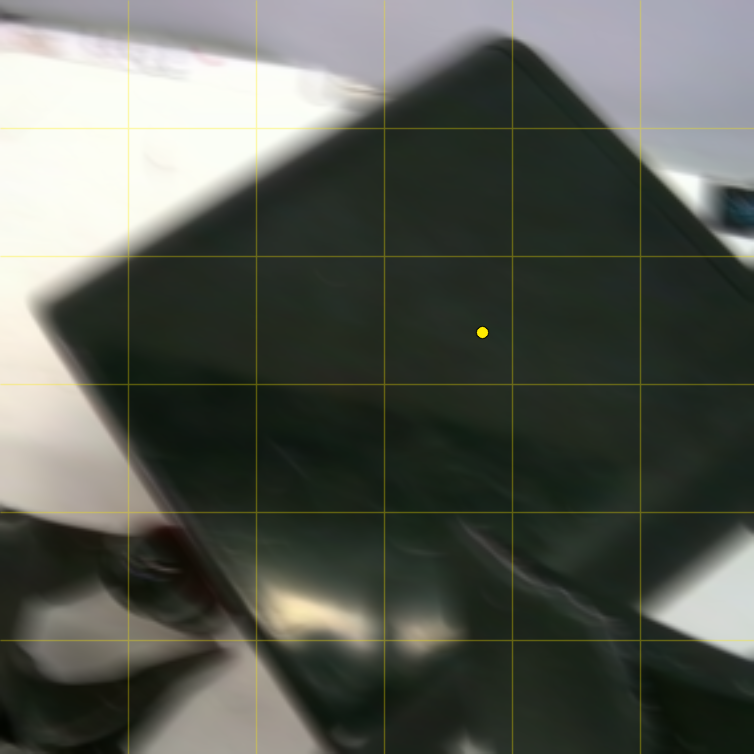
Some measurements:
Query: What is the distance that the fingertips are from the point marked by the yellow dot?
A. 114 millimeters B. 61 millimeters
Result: A
